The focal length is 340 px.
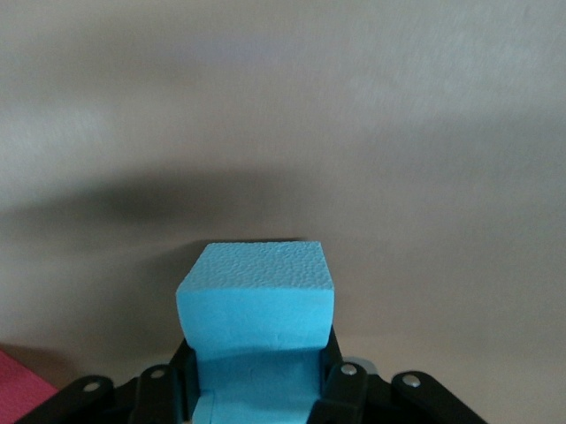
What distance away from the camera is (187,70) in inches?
7.16

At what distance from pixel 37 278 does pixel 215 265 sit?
146 millimetres

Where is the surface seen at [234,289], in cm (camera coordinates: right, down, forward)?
(-1.8, 2.7, 12.0)

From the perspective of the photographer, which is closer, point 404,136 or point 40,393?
point 404,136

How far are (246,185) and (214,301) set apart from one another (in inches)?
3.44

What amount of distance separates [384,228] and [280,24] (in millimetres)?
123

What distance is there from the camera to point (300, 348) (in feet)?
0.411

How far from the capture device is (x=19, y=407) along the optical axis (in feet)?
0.690

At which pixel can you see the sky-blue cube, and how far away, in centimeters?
(257,304), 12.1 centimeters

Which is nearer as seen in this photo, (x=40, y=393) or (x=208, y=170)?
(x=208, y=170)

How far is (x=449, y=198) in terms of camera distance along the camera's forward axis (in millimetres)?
190

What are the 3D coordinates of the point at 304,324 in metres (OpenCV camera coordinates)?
(0.007, 0.040, 0.123)

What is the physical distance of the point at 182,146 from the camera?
0.628 ft

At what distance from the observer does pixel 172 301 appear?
21.2 centimetres

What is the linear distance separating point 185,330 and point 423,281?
0.141m

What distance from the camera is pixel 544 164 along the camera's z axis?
0.601 feet

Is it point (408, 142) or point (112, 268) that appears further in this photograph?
point (112, 268)

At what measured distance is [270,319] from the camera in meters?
0.122
